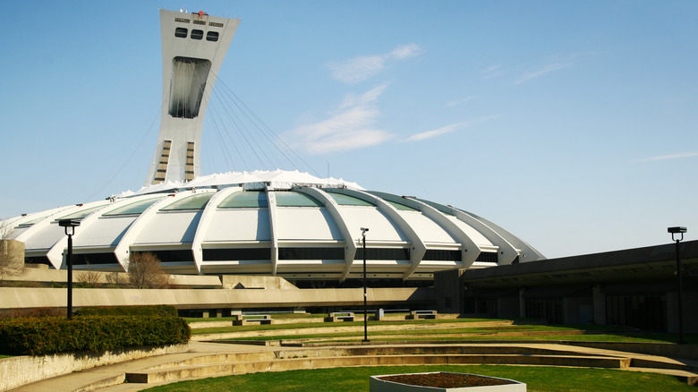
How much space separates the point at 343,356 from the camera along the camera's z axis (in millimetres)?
22672

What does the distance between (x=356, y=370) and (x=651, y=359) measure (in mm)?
9499

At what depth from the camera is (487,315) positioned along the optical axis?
157 feet

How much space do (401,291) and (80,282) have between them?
24395mm

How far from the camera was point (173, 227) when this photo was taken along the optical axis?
53531mm

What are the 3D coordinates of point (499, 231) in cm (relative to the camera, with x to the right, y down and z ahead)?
(1449, 340, 6359)

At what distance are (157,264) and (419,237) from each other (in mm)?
21007

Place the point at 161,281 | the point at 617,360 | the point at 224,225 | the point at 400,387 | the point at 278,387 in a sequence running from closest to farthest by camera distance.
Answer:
the point at 400,387
the point at 278,387
the point at 617,360
the point at 161,281
the point at 224,225

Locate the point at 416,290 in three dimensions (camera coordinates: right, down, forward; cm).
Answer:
(539, 753, 5278)

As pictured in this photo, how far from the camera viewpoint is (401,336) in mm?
28844

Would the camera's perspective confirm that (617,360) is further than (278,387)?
Yes

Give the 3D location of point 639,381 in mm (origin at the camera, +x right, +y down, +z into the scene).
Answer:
(7819, 5000, 17812)

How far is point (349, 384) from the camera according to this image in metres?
17.4

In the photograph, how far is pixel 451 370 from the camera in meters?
19.9

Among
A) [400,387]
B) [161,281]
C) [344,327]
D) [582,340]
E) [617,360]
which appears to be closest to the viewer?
[400,387]

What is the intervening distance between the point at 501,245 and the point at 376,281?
12.1 meters

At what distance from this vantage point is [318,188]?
2682 inches

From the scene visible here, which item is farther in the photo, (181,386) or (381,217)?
(381,217)

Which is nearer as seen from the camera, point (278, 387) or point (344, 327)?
point (278, 387)

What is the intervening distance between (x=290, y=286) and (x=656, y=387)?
35256mm

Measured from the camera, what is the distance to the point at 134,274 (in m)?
42.7

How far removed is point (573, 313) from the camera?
131 feet

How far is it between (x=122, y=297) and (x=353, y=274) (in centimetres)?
2373
